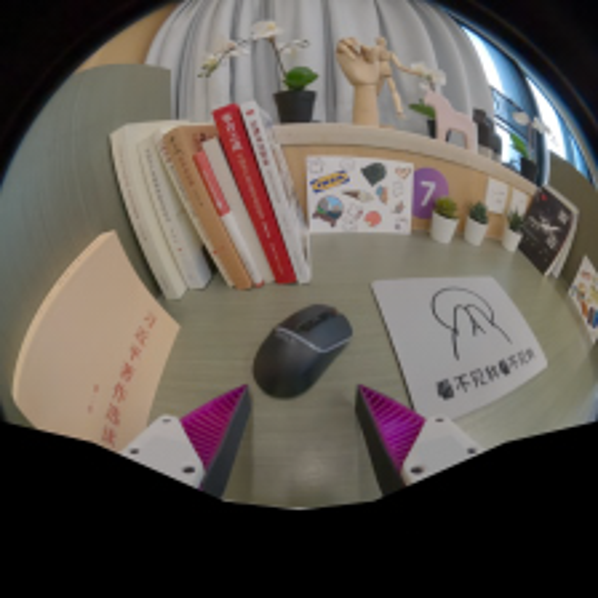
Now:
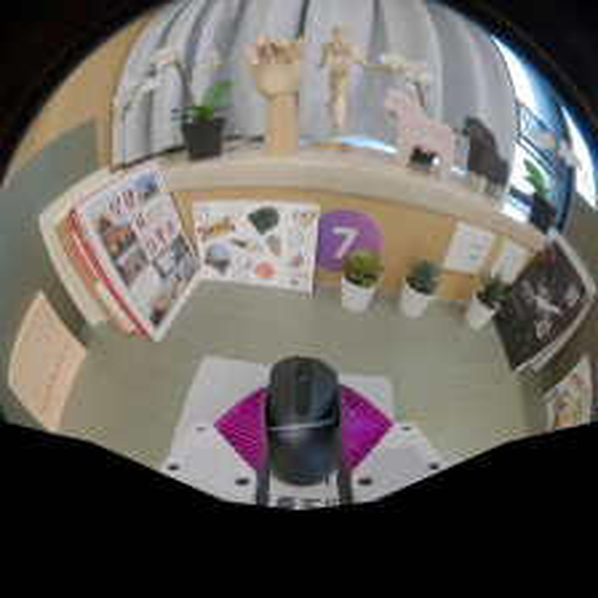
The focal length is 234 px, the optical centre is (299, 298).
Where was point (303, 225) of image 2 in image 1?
[403, 178]
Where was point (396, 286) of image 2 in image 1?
[458, 227]
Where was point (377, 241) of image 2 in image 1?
[447, 191]
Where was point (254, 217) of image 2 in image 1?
[366, 171]
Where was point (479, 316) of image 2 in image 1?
[511, 242]
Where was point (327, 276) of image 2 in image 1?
[415, 221]
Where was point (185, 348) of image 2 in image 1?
[342, 281]
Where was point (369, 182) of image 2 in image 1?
[441, 149]
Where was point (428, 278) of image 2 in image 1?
[484, 214]
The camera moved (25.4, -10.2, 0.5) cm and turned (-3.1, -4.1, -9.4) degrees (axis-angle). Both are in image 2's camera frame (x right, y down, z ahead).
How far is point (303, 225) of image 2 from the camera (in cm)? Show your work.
In image 1: (403, 178)
Lens distortion: too large to triangulate
Depth ≈ 33.6 cm
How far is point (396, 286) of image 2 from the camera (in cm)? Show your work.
In image 1: (458, 227)
Lens distortion: too large to triangulate
Depth ≈ 39.4 cm
